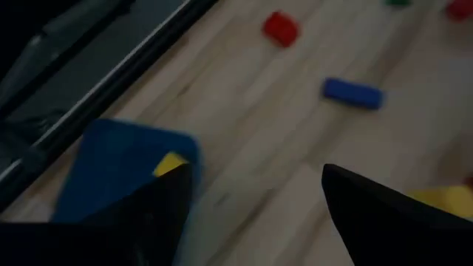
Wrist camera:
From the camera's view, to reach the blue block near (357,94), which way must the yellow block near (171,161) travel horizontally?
right

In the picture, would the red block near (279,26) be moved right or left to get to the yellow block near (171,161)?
left

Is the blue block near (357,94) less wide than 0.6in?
no

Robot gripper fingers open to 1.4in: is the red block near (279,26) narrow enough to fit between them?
no

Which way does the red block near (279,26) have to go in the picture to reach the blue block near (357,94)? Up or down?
down

